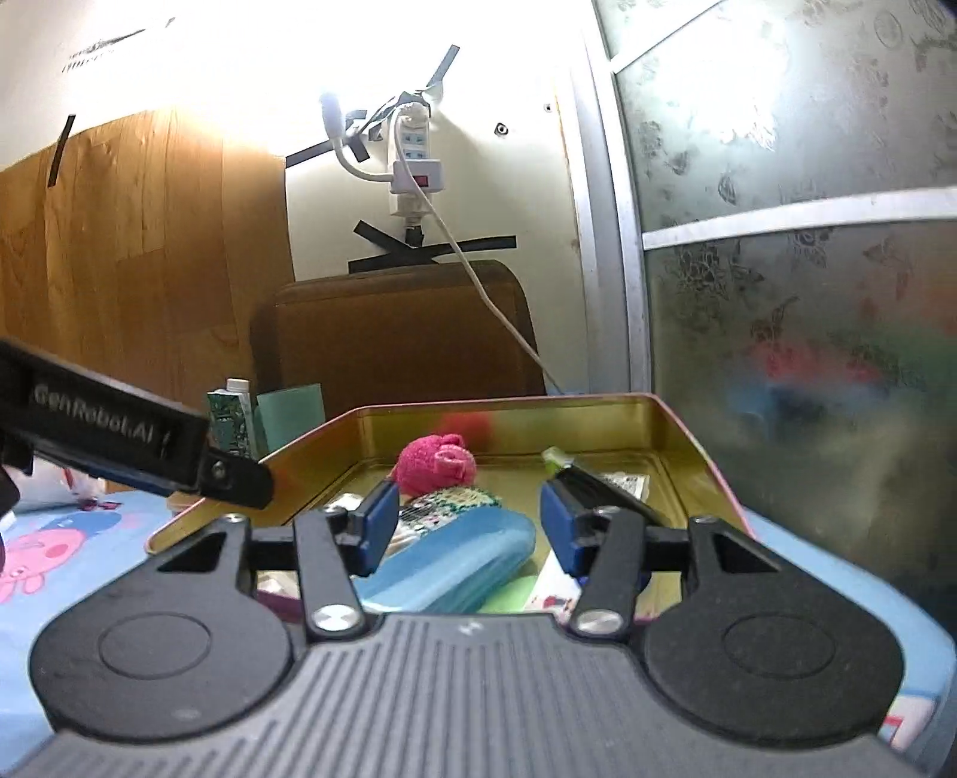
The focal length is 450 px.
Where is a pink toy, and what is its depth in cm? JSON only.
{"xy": [437, 464], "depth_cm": 35.6}
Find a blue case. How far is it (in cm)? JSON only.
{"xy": [449, 563], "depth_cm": 22.7}
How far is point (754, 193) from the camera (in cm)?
35.9
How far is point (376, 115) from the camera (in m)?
0.512
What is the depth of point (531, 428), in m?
0.436
